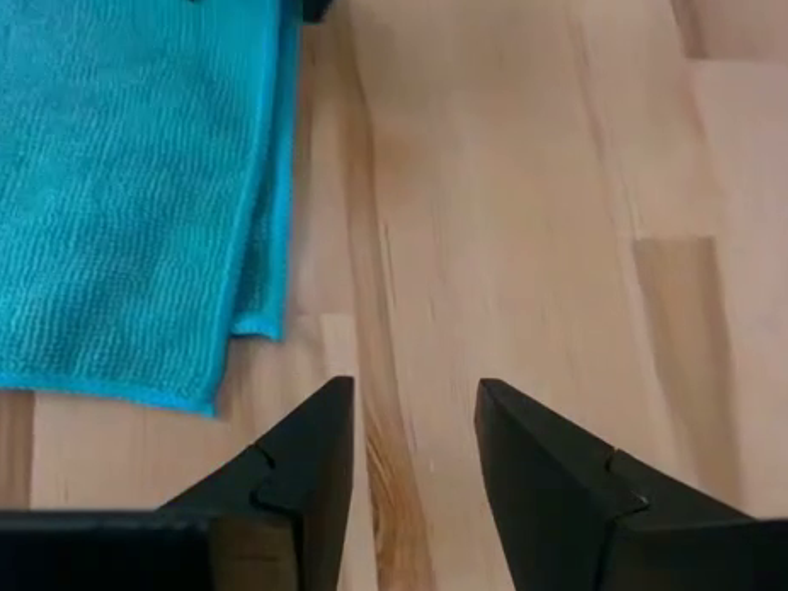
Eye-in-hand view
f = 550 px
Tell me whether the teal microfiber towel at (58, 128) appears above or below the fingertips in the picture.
above
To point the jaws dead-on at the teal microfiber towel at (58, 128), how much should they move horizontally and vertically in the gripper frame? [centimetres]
9.7 centimetres to the left, 5.1 centimetres up
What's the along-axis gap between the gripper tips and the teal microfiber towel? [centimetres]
6.1 centimetres
